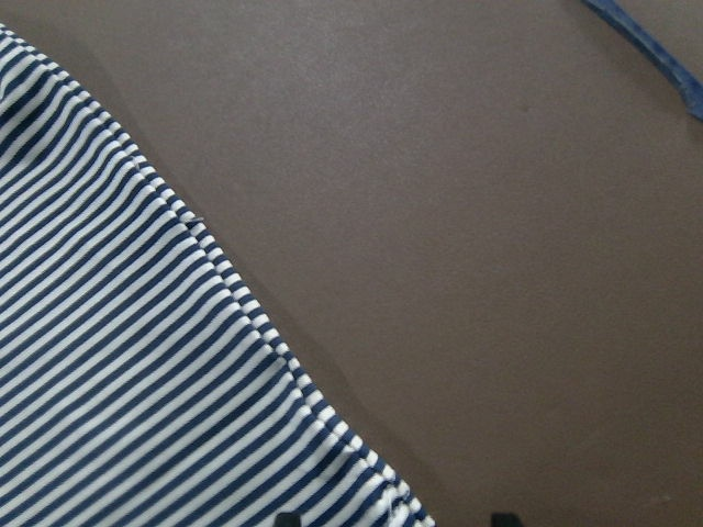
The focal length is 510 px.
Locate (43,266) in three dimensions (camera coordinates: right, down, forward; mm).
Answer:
(-117, 2, 192)

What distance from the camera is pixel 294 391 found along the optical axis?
163 millimetres

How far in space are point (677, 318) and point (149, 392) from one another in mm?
171

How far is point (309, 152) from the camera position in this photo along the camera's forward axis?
0.187 m

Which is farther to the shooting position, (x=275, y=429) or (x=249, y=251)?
(x=249, y=251)

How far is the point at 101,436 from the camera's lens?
173mm

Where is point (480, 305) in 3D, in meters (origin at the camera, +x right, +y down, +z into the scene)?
(0.042, 0.014, 0.165)

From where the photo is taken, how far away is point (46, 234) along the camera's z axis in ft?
0.640

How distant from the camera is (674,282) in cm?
15.7

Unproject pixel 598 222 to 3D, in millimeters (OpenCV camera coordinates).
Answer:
(79, -13, 164)

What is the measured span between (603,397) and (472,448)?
42 millimetres

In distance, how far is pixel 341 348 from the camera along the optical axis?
17.0cm

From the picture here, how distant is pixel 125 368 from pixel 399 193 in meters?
0.113

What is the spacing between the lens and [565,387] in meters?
0.156

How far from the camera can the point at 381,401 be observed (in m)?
0.164

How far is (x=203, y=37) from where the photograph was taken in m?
0.205

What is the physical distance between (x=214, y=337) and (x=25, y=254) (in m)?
0.086

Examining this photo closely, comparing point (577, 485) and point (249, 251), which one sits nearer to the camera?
point (577, 485)

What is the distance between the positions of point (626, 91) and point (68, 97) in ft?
0.676

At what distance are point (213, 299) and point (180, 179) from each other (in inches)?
2.02
